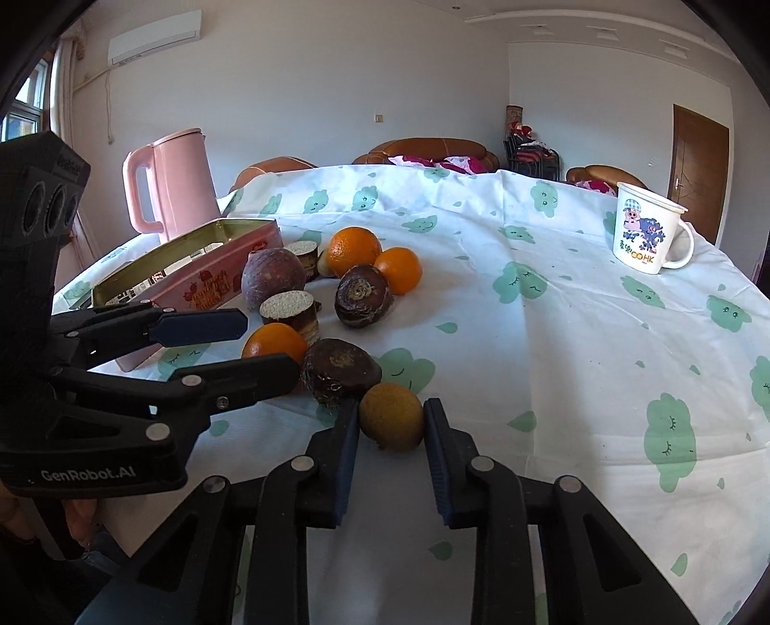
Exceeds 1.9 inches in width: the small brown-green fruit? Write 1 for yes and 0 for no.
0
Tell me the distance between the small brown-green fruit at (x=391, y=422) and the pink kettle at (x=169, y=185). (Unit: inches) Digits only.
21.8
